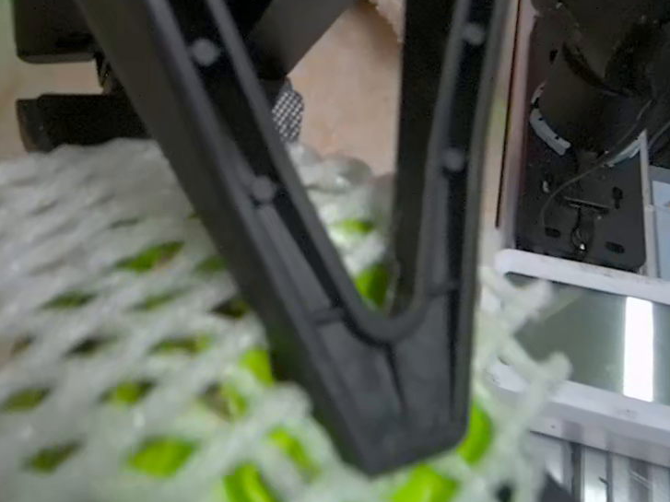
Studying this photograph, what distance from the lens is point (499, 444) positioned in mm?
84

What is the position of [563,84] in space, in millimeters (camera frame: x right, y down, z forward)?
(138, -99, 395)

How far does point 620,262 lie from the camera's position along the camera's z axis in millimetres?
399

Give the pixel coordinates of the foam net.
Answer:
(2,356)

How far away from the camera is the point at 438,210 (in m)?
0.082

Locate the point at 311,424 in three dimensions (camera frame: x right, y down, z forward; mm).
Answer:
(-3, 17, 74)

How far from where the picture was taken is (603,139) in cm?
40.6

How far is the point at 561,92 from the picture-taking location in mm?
401

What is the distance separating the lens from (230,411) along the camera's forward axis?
0.073 m

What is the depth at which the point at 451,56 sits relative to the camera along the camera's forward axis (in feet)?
0.262

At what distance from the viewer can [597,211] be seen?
1.357 ft
